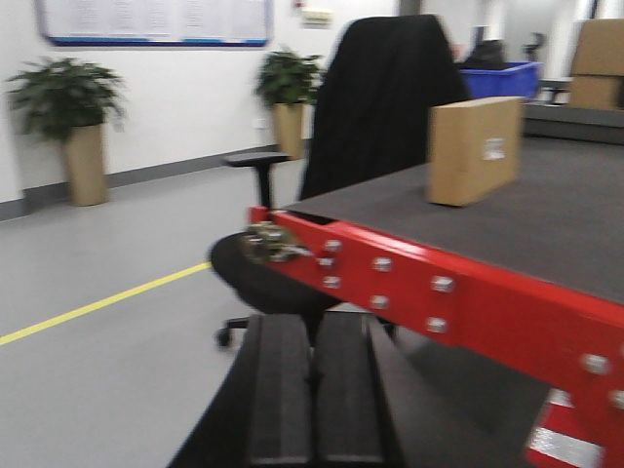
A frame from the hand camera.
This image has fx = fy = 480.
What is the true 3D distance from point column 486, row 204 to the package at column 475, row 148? 0.09 m
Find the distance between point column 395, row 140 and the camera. 1.52 m
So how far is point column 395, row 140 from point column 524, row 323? 1.11 m
